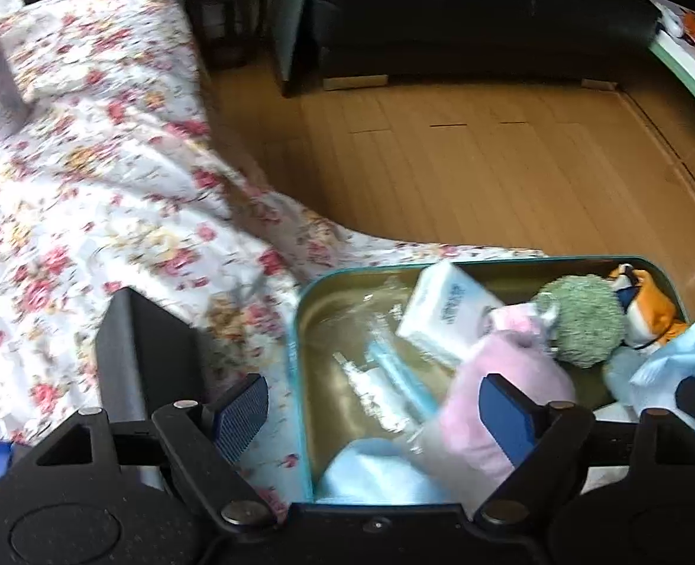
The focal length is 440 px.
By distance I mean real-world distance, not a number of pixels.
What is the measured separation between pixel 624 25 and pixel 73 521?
4.287 feet

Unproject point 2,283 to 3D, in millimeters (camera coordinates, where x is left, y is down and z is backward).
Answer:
(262, 2, -259)

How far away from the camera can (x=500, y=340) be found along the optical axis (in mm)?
212

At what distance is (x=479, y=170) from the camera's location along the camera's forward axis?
0.869m

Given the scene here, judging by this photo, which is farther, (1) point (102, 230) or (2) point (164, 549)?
(1) point (102, 230)

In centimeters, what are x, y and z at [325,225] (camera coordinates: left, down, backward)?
(2.2, -5.5, -42.6)

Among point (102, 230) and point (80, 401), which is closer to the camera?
point (80, 401)

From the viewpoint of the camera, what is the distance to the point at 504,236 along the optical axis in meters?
0.789

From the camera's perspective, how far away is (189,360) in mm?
230

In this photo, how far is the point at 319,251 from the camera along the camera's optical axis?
413 mm

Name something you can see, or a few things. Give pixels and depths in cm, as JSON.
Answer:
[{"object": "white tissue pack", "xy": [447, 308], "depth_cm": 24.2}, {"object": "pink drawstring pouch", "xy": [527, 369], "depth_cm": 19.6}, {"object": "green fuzzy ball", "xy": [585, 321], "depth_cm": 24.5}, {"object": "orange plush toy", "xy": [648, 308], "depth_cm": 25.3}, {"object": "teal-rimmed metal tin", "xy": [295, 344], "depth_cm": 23.9}, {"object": "bedspread", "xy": [47, 201], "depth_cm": 28.7}]

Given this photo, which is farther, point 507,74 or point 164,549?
point 507,74

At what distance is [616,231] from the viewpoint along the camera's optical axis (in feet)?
2.682

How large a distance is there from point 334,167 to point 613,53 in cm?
85.9

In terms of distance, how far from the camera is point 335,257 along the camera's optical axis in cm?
41.7

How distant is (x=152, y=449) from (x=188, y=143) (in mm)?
300

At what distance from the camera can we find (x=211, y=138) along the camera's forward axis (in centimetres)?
36.7

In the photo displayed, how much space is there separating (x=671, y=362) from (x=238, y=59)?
1.132m
